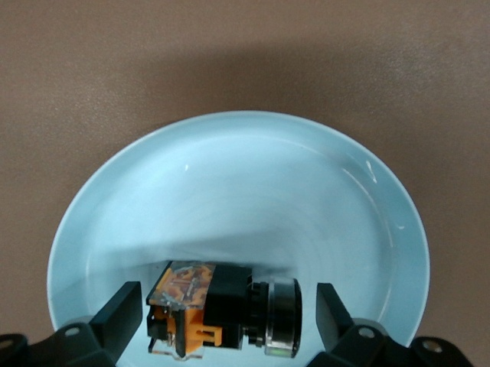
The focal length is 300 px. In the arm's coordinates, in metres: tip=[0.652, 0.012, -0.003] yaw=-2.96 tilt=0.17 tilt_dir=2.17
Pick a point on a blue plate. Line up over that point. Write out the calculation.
Blue plate: at (253, 184)
Where the gripper would land: (228, 298)
Error right in the picture ≈ 0.014 m
Error up in the picture ≈ 0.067 m
Picture right, in the arm's axes = (cos(yaw), sin(yaw)) = (cos(-2.96), sin(-2.96)) = (-0.984, -0.181)
Picture up, in the arm's axes = (-sin(yaw), cos(yaw)) = (0.181, -0.984)
Move = error right × picture right + error up × picture up = 0.014 × (-0.984, -0.181) + 0.067 × (0.181, -0.984) = (-0.002, -0.068) m
New position = tip + move = (0.652, 0.012) + (-0.002, -0.068) = (0.650, -0.056) m
Distance to move = √((-0.002)² + (-0.068)²) = 0.068 m
Lined up to begin with (within 0.02 m)? 0.068 ≥ 0.02, so no
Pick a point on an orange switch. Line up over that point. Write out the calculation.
Orange switch: at (223, 313)
Where the gripper would land: (228, 298)
Error right in the picture ≈ -0.002 m
Error up in the picture ≈ 0.018 m (measured in the arm's xy plane; from this camera angle, the point appears below the landing spot)
Picture right, in the arm's axes = (cos(yaw), sin(yaw)) = (cos(-2.96), sin(-2.96)) = (-0.984, -0.181)
Picture up, in the arm's axes = (-sin(yaw), cos(yaw)) = (0.181, -0.984)
Move = error right × picture right + error up × picture up = -0.002 × (-0.984, -0.181) + 0.018 × (0.181, -0.984) = (0.005, -0.017) m
New position = tip + move = (0.652, 0.012) + (0.005, -0.017) = (0.657, -0.005) m
Distance to move = √(0.005² + (-0.017)²) = 0.018 m
Lined up to begin with (within 0.02 m)? 0.018 < 0.02, so yes
